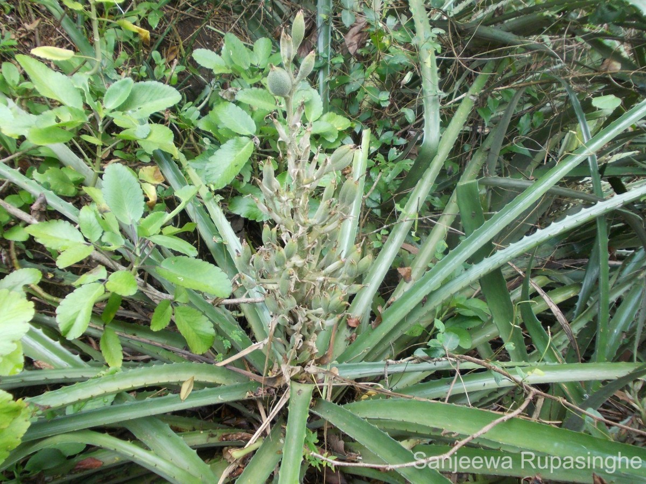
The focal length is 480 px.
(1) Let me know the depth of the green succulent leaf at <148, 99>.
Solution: 0.729 m
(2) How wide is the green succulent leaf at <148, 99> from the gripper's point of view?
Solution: 0.050 m
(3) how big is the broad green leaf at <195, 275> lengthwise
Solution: 0.094 m
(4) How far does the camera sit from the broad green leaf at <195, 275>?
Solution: 0.607 m
